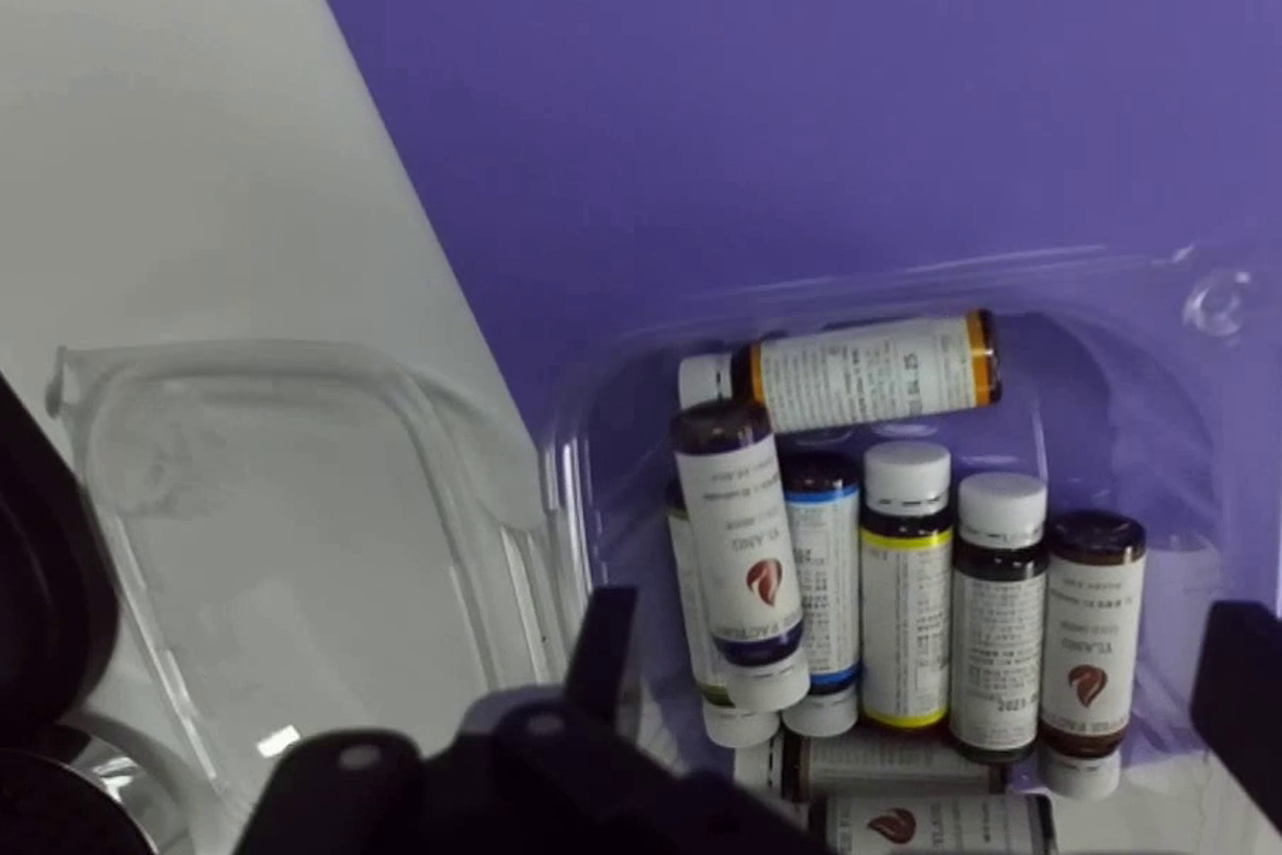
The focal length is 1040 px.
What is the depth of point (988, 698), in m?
0.275
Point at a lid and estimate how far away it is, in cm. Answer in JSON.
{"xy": [331, 568], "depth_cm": 32.0}
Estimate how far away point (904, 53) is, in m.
0.241
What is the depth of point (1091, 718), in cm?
27.5
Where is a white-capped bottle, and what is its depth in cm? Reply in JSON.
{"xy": [910, 518], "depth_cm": 26.0}
